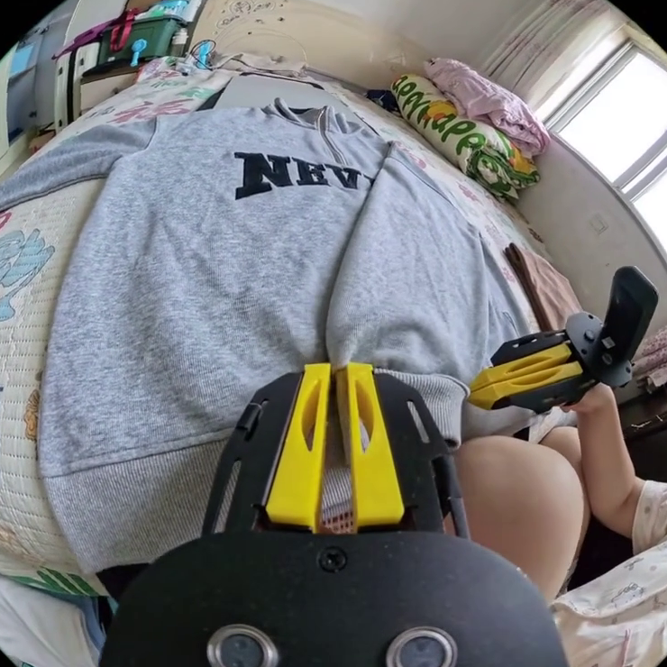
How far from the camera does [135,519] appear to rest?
0.123 meters

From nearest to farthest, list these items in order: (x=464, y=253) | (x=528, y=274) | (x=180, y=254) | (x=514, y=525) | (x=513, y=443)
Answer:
(x=514, y=525), (x=513, y=443), (x=180, y=254), (x=464, y=253), (x=528, y=274)

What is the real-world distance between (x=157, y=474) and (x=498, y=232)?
1223 mm

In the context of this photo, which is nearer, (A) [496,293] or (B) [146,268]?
(B) [146,268]

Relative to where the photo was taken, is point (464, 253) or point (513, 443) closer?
point (513, 443)

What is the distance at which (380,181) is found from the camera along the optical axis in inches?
20.07

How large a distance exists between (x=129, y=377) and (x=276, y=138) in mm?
583

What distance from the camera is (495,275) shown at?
0.581 metres

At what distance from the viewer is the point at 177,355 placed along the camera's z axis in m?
0.200

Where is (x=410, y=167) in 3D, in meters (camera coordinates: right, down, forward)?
(0.221, -0.495, 0.645)

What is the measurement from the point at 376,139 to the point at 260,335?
812 mm

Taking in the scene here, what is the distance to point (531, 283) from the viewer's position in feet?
2.157

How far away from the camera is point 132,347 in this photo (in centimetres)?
19.0

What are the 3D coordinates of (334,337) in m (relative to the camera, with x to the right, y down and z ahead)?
(0.001, 0.004, 0.254)

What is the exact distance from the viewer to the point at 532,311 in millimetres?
624

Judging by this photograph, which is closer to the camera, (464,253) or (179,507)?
(179,507)

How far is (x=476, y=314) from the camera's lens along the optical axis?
39.1 cm

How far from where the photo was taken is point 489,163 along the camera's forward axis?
1.247m

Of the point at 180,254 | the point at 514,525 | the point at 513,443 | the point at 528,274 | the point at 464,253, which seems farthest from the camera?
the point at 528,274

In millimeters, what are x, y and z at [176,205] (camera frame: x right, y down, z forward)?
(-216, -181, 290)

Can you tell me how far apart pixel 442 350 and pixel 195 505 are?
31.0 cm

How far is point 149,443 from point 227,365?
9.5cm

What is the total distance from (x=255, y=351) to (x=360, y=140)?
765 millimetres
